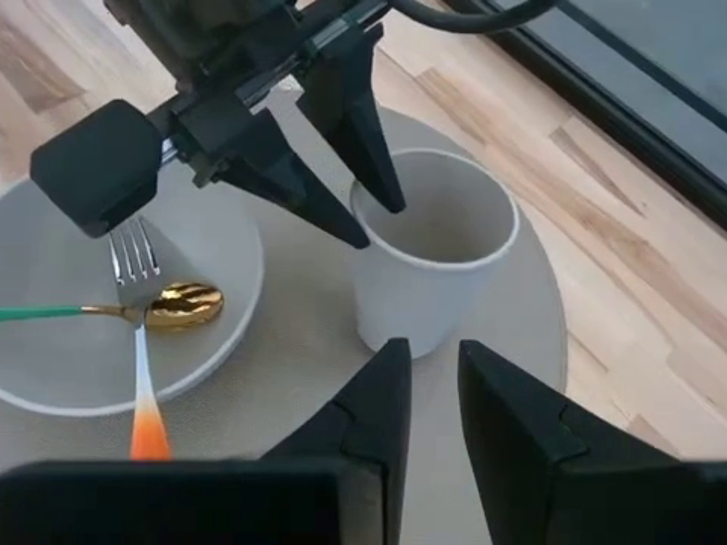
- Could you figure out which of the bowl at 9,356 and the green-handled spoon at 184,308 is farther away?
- The green-handled spoon
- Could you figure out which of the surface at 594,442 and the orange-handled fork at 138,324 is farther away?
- The orange-handled fork at 138,324
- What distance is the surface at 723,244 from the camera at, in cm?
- About 36.3 centimeters
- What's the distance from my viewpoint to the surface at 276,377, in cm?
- About 29.9 centimeters
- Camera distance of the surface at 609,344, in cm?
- About 32.1 centimeters
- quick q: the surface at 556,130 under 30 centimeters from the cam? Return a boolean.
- False
